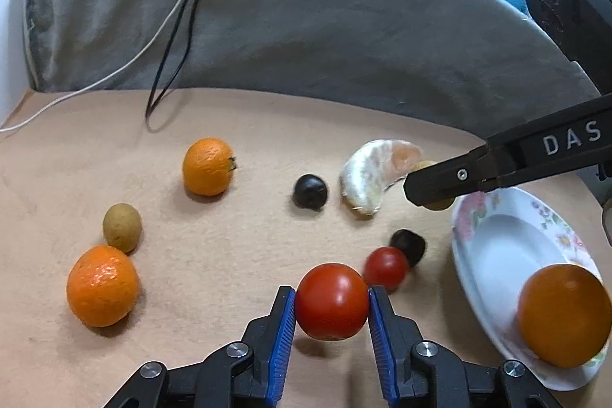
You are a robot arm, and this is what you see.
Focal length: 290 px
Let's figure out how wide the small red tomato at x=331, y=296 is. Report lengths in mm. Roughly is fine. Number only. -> 29
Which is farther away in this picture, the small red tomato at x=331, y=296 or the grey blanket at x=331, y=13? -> grey blanket
